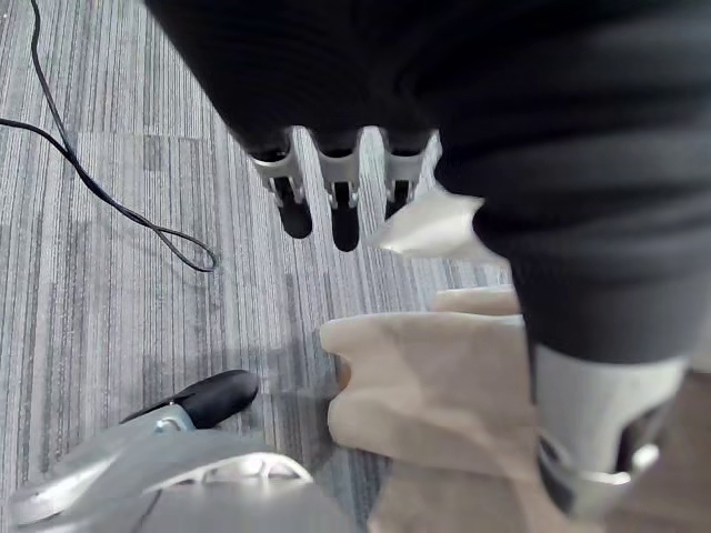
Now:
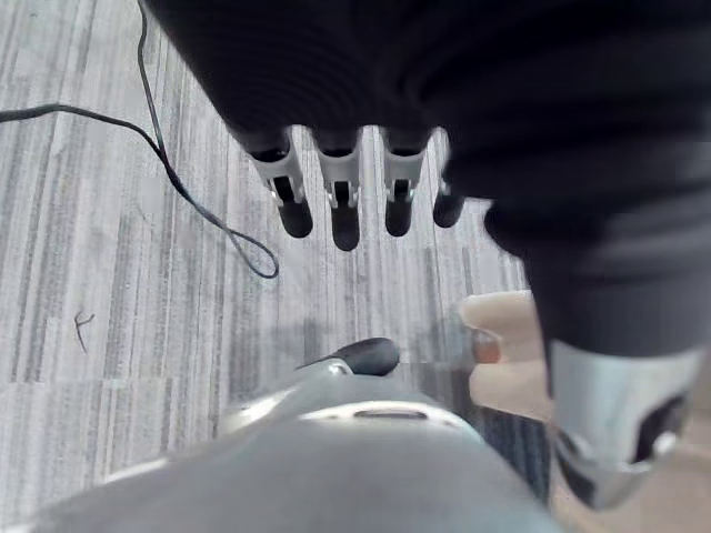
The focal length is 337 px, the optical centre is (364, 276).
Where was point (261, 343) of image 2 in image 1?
[84, 390]
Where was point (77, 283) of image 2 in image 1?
out of view
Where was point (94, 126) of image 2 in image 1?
out of view
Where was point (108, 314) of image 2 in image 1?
out of view
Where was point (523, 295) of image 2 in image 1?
[367, 318]
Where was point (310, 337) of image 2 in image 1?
[151, 376]
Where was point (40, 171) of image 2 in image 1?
out of view
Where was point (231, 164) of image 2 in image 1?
[51, 180]
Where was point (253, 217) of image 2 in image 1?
[79, 240]
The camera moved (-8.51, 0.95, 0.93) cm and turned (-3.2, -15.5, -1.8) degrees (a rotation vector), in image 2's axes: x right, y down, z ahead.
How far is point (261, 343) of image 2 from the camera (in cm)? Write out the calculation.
In image 1: (84, 390)
Lens distortion: small
Without the rotation = (84, 390) rotated by (3.2, 15.5, 1.8) degrees = (213, 347)
Parallax in x = 213 - 261 = -48 px
Pixels from centre = 213 - 364 = -151 px
Depth = (focal length * move right - pixels from centre * move ahead) / parallax = (337 * (-8.51) - (-151) * 0.93) / (-48) = (-2867.87 - (-140.43)) / (-48) = -2727.44 / (-48) = 56.8 cm
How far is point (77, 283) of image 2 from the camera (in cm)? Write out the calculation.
In image 1: out of view, so can't triangulate
Depth: about 57.6 cm
